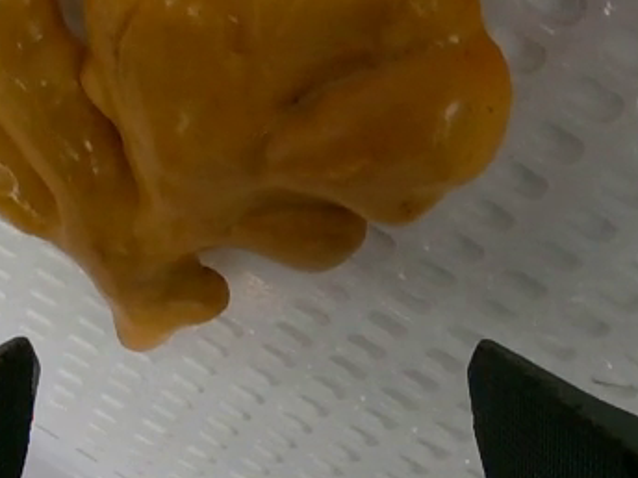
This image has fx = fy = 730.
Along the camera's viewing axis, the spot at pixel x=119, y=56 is 117 mm out.
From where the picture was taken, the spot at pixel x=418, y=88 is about 111 mm away.
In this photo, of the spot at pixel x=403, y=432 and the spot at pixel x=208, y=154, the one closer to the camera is the spot at pixel x=208, y=154.
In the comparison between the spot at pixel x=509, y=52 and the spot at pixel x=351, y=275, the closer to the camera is the spot at pixel x=509, y=52.
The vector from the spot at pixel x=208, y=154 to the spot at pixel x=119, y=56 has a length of 21 mm.
